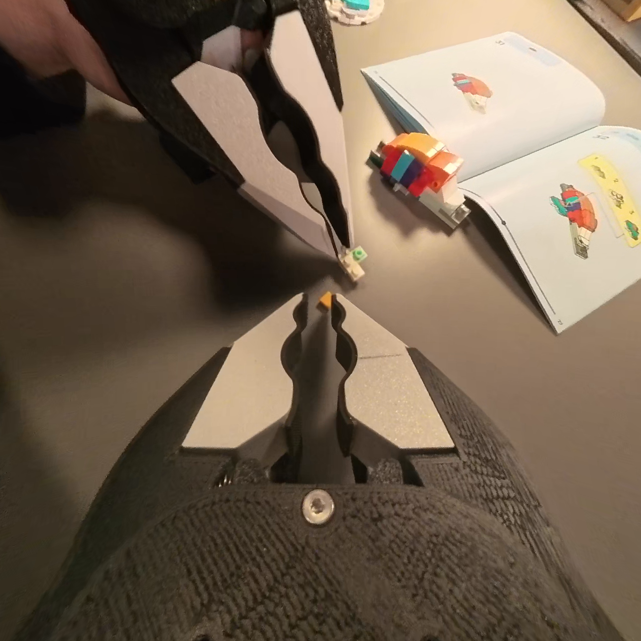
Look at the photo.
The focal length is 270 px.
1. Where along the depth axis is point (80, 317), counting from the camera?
~14.2 cm
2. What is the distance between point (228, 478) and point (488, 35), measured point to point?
~40.4 cm
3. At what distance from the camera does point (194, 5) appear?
~9.5 cm
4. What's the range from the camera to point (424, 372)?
~8.5 cm
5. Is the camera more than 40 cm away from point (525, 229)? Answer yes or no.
no
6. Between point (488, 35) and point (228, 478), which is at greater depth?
point (488, 35)
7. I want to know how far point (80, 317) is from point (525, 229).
~27.2 cm
